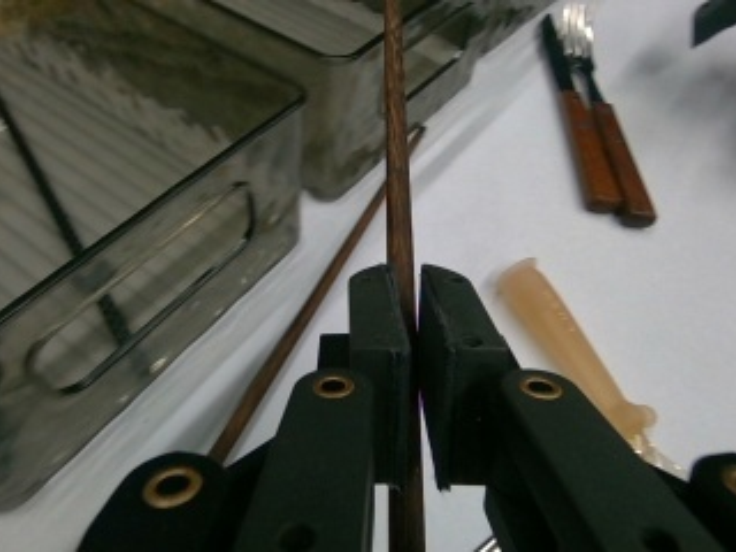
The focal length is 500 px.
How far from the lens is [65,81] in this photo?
26.9 centimetres

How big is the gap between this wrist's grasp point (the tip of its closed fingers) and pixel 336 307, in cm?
10.0

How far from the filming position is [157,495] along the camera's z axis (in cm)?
5.5

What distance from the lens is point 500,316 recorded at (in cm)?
21.6

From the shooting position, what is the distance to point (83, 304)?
12.8 cm

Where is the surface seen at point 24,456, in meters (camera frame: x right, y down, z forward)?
(-0.099, 0.052, 0.141)

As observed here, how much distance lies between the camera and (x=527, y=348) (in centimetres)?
20.9

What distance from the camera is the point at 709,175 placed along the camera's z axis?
0.956 ft

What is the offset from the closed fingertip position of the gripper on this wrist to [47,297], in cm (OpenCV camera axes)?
(-8.5, -0.1, 0.3)

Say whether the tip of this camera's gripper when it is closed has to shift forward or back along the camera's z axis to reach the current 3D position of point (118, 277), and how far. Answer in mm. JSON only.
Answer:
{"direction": "forward", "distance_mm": 21}

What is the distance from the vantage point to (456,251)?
0.23 m

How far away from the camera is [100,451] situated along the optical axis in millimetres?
166

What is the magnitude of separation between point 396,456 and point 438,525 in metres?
0.10

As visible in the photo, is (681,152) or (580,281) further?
(681,152)

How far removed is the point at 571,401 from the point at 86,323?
0.606 feet

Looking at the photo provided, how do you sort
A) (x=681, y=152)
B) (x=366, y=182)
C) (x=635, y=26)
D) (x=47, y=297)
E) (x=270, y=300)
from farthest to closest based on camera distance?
(x=635, y=26) > (x=681, y=152) > (x=366, y=182) > (x=270, y=300) > (x=47, y=297)

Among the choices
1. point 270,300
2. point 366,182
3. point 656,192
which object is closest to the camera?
point 270,300

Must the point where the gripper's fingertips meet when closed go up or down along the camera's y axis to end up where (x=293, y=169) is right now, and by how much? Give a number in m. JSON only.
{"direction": "up", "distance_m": 0.046}

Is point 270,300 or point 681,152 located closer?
point 270,300

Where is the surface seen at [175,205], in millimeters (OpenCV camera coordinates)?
(-54, -20, 139)

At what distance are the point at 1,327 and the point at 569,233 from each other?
9.20 inches

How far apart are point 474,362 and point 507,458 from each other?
14 millimetres

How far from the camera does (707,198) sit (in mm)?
279

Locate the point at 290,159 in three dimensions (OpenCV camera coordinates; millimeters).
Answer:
(-28, -42, 181)

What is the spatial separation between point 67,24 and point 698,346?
0.33 meters

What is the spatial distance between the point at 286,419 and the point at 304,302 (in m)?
0.15

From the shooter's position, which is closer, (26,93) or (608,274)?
(608,274)
